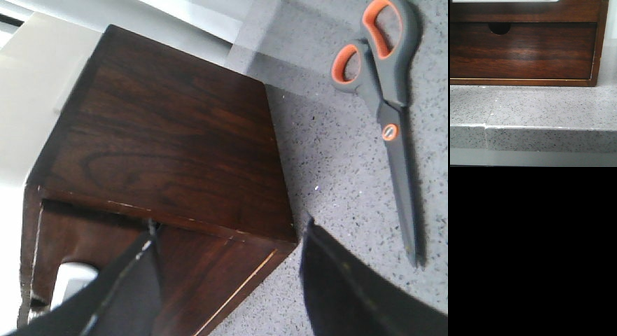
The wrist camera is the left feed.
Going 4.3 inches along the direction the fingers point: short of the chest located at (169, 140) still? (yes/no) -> yes
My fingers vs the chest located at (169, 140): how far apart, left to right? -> left 1.9 inches
